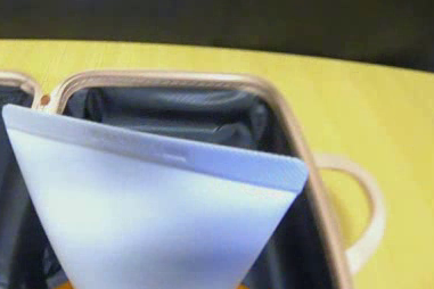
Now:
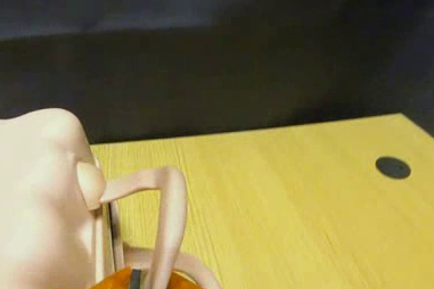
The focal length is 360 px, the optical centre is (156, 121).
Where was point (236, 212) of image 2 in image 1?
[338, 130]
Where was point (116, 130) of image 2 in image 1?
[232, 36]
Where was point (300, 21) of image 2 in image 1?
out of view
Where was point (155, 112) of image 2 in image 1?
[273, 30]
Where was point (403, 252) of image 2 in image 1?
out of view
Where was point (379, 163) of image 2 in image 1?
out of view
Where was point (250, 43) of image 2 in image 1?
out of view
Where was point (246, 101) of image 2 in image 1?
[348, 37]
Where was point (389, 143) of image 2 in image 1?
out of view
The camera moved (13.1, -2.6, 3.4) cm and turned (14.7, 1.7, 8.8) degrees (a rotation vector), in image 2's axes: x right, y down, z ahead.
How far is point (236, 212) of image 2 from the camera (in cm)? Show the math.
Match in image 1: (338, 130)
Lens distortion: too large to triangulate
Estimated depth: about 35.2 cm
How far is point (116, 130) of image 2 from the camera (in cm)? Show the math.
Match in image 1: (232, 36)
Lens distortion: too large to triangulate
Estimated depth: about 45.8 cm
